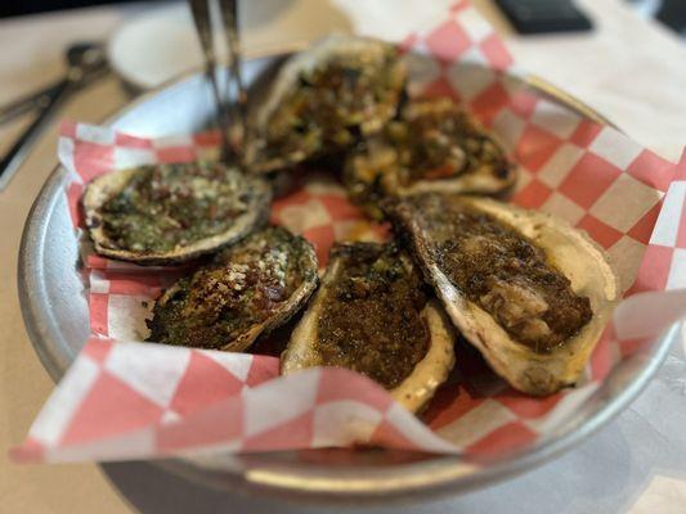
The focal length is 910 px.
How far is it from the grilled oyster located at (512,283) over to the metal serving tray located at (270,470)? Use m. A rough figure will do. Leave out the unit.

0.14

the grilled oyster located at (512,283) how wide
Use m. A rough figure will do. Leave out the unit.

0.07

